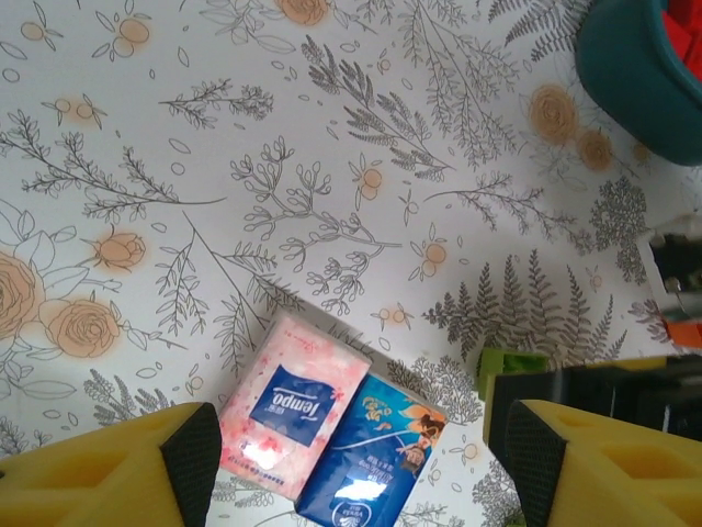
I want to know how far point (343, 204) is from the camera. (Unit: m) About 0.237 metres.
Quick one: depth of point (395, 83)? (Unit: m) 0.249 metres from the camera.
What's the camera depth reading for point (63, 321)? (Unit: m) Roughly 0.194 metres.
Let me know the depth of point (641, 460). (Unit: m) Around 0.070 metres.
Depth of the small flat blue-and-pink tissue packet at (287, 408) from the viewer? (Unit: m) 0.197 metres from the camera.
